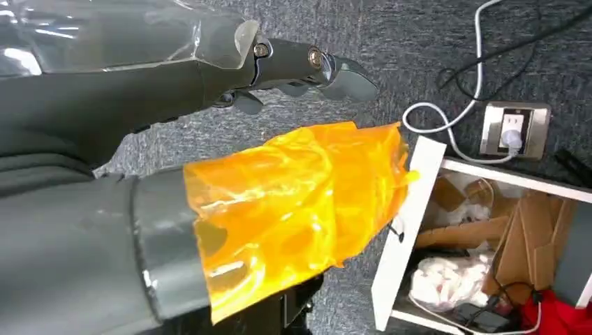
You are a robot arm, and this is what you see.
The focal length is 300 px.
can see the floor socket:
yes
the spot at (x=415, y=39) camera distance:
640mm
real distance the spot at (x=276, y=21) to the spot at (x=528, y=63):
543mm
